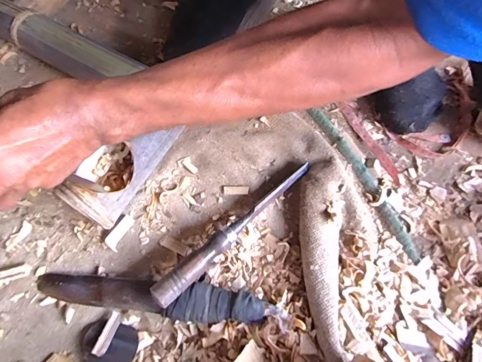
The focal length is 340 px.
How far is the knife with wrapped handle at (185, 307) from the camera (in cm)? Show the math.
Edges: (39, 277), (287, 316)
Real size ≈ 27.6 cm
Size in pixels = √((287 − 39)² + (316 − 277)²) = 251 px
Depth = focal length × real size / size in pixels = 340 × 27.6 / 251 = 37.4 cm
